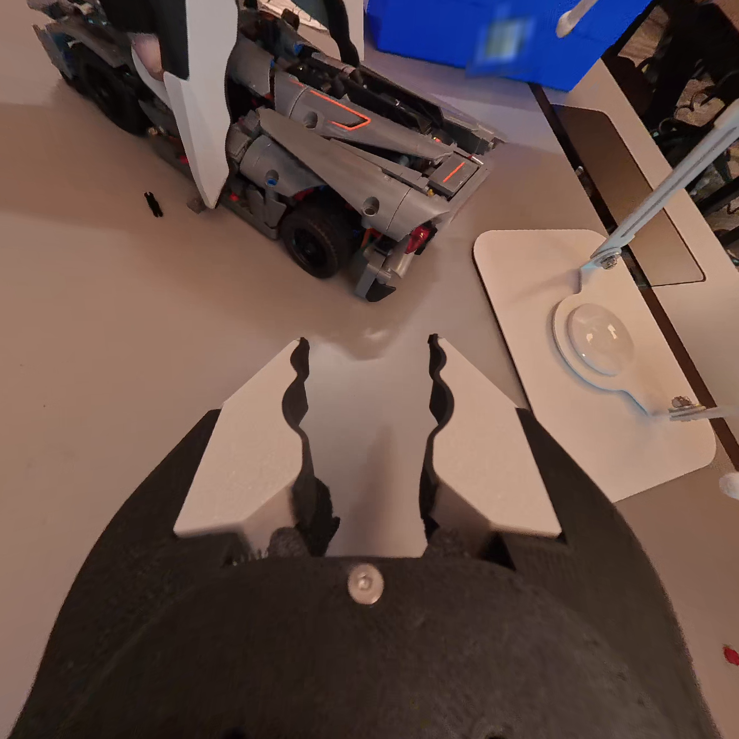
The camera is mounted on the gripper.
Input: Depth estimate for the point at (547, 413), please.
Output: Roughly 22 cm.
Input: How far back from the lens is the point at (621, 372)?
Output: Close to 25 cm.
Input: am i right that the point at (341, 2) is further from camera than the point at (672, 511)
Output: no
Input: When you look at this picture and think about how far things are from the camera, which would you say is nearer, the point at (356, 105) or the point at (644, 353)?
Output: Going with the point at (356, 105).
